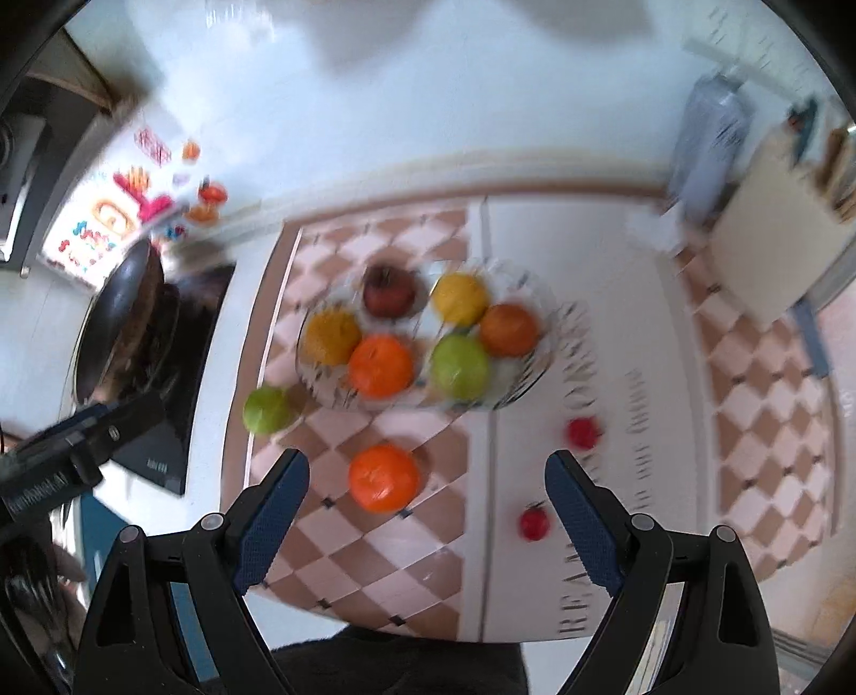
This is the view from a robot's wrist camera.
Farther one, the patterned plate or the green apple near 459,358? patterned plate
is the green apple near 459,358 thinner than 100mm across Yep
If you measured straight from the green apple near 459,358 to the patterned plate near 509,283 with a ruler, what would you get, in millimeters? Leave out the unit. 114
